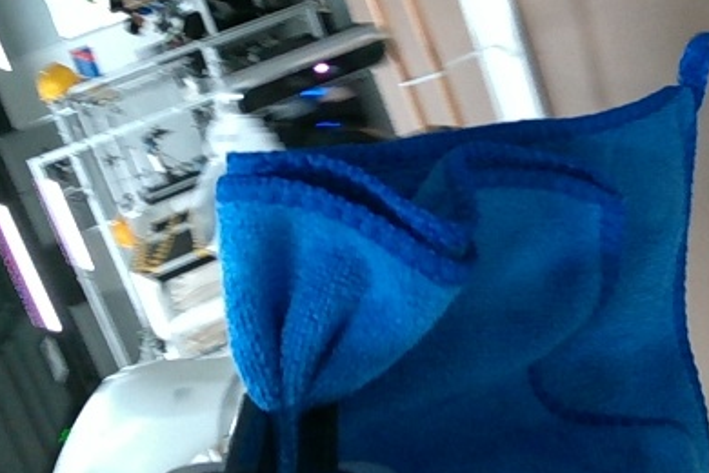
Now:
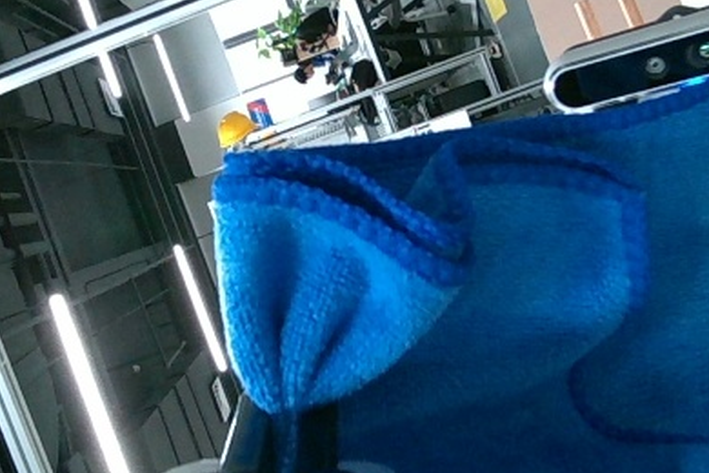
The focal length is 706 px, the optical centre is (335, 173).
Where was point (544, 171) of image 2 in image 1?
moved
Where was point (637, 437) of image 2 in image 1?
moved
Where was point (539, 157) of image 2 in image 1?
moved
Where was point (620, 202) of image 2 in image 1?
moved
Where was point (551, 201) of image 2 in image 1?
moved
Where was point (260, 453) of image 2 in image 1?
on the gripper
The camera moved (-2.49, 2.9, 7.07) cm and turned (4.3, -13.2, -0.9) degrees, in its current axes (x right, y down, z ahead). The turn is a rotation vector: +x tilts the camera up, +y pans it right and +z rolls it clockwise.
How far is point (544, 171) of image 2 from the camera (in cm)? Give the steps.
Match in image 1: it moved, so can't triangulate
Estimated depth ≈ 15.7 cm
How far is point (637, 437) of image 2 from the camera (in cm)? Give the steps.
Match in image 1: it moved, so can't triangulate
Estimated depth ≈ 16.0 cm
